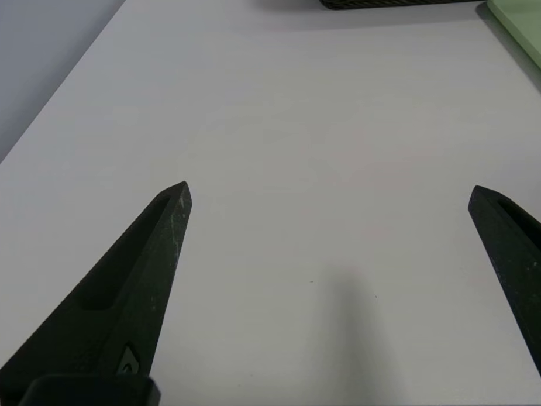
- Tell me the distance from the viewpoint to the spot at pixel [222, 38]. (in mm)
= 401
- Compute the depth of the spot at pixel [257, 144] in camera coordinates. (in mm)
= 273
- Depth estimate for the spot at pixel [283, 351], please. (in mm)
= 169
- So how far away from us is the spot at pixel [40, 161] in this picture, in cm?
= 28.8
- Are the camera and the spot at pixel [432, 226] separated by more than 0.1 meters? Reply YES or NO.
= YES
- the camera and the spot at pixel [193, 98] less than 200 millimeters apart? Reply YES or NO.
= NO
